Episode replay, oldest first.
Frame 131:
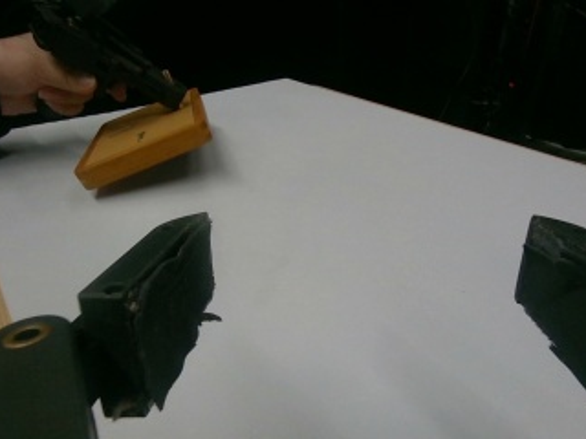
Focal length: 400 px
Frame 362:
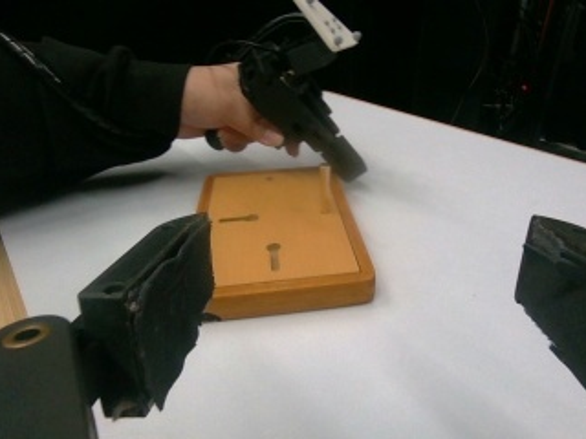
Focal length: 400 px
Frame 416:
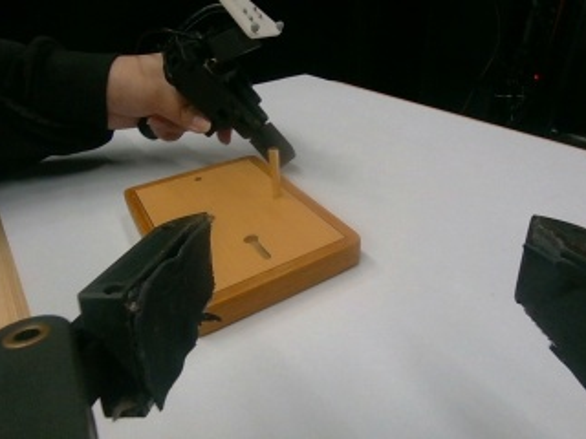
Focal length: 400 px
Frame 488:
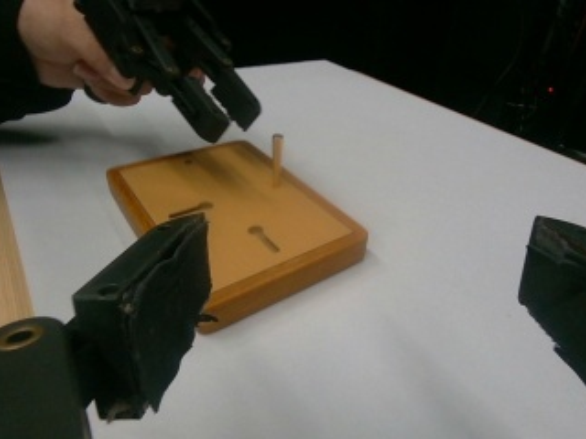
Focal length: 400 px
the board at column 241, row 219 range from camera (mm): 266
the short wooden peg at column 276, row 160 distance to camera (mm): 300
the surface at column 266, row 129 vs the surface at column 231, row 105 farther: surface at column 266, row 129
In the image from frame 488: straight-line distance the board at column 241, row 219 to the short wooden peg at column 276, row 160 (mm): 61
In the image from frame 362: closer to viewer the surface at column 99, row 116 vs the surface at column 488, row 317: surface at column 488, row 317
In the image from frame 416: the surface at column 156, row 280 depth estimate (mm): 72
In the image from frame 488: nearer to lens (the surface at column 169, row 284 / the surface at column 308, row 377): surface at column 169, row 284
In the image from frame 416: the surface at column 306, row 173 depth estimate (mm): 400
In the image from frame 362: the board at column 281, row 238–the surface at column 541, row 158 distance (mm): 334
